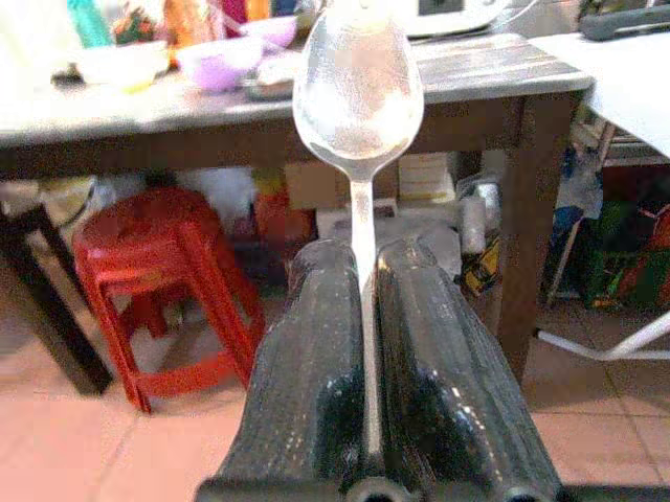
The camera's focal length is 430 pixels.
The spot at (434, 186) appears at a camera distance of 120 cm.
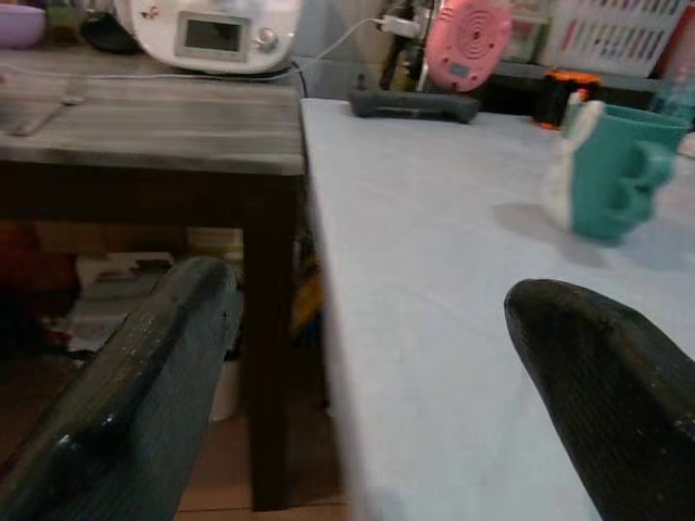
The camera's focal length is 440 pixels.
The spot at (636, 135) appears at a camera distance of 30 cm.
